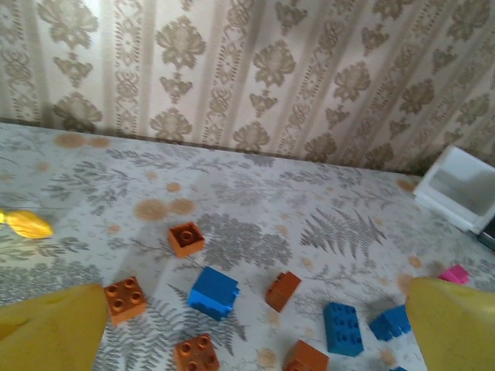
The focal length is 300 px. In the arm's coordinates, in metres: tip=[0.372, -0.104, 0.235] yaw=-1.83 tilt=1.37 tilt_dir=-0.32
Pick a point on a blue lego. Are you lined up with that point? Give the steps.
Blue lego: pixel (213, 291)
Where the gripper would land if it went straight down: below the picture
Offset right in the picture: about 0.008 m
Offset up in the picture: about 0.117 m
Picture right, in the arm's axes = (cos(yaw), sin(yaw)) = (cos(-1.83), sin(-1.83)) = (-0.256, -0.967)
Picture up, in the arm's axes = (-sin(yaw), cos(yaw)) = (0.967, -0.256)
Move = offset right * picture right + offset up * picture up = 0.008 * (-0.256, -0.967) + 0.117 * (0.967, -0.256) = (0.111, -0.038) m
Goal = tip + move = (0.372, -0.104) + (0.111, -0.038) = (0.483, -0.142) m
Length of the move = sqrt(0.111^2 + (-0.038)^2) = 0.117 m
Lined up (within 0.02 m)? 0.117 >= 0.02, so no
